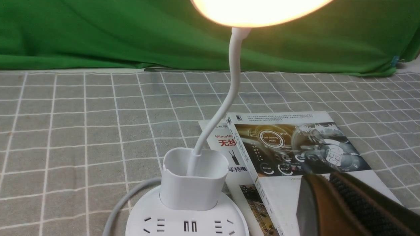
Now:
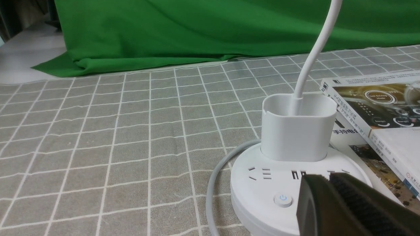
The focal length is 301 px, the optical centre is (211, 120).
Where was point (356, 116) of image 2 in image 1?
[248, 160]
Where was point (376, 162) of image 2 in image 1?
[258, 204]
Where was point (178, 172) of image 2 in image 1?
[75, 212]
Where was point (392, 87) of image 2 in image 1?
[283, 128]
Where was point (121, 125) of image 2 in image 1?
[14, 147]
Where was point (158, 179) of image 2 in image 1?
[51, 220]
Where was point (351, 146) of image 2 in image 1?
[240, 186]
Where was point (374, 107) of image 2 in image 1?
[264, 150]
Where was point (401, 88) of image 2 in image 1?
[290, 130]
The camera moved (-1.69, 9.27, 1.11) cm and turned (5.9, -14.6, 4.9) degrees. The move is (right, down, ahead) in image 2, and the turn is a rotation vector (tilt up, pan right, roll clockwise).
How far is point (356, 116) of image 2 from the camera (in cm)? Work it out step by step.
Same point in image 1: (248, 160)
Lens distortion: small
Without the rotation = (248, 160) rotated by (-5.9, 14.6, -4.9) degrees = (337, 189)
Parallax in y = 189 − 116 = 73 px
Pixels from centre = 189 − 120 = 69 px
Depth = (focal length × move down − pixels from centre × move ahead) / parallax = (301 × 9.27 − 69 × 1.11) / 73 = (2790.27 − 76.59) / 73 = 2713.68 / 73 = 37.2 cm
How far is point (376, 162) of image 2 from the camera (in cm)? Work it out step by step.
Same point in image 1: (258, 204)
Lens distortion: small
Without the rotation = (258, 204) rotated by (-5.9, 14.6, -4.9) degrees = (355, 239)
Parallax in y = 239 − 162 = 77 px
Pixels from centre = 239 − 120 = 119 px
Depth = (focal length × move down − pixels from centre × move ahead) / parallax = (301 × 9.27 − 119 × 1.11) / 77 = (2790.27 − 132.09) / 77 = 2658.18 / 77 = 34.5 cm
